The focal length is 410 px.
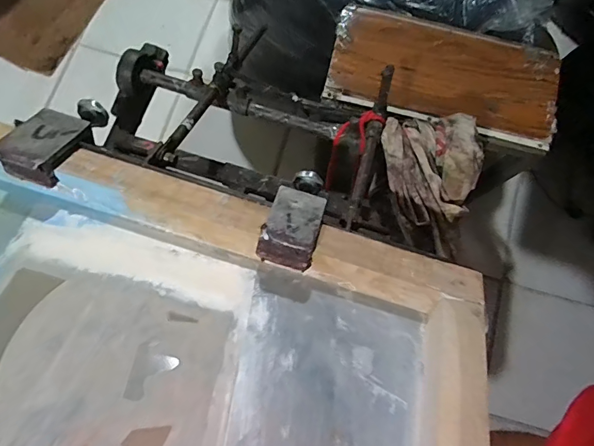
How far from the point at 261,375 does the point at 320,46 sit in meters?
0.84

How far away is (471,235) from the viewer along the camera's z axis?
1.29 meters

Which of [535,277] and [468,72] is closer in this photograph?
[468,72]

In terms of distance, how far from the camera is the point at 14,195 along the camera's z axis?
432 millimetres

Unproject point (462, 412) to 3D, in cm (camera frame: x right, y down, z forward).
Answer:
(12.8, 14.6, 31.3)

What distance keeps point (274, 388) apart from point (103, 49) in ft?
5.02

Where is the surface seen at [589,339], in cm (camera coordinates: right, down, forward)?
(91.9, 36.5, 124.6)

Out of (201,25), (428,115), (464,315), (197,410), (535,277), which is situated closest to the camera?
(197,410)

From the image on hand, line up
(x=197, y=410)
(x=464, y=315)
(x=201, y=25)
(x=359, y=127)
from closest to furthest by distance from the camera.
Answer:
1. (x=197, y=410)
2. (x=464, y=315)
3. (x=359, y=127)
4. (x=201, y=25)

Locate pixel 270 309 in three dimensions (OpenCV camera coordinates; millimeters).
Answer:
(-25, 82, 392)

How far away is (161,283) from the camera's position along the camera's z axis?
0.39m

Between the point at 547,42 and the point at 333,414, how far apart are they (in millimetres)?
1808

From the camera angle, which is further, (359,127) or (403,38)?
(403,38)

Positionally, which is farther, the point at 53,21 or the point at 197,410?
the point at 53,21

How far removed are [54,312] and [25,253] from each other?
0.239ft

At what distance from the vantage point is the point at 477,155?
0.55 metres

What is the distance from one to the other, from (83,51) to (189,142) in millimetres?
543

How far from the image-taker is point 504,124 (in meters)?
0.80

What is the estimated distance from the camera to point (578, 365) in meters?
1.19

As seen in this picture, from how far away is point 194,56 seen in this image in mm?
1410

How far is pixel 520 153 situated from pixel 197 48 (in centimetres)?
110.3

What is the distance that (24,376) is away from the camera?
323mm

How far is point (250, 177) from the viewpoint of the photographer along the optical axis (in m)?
0.61
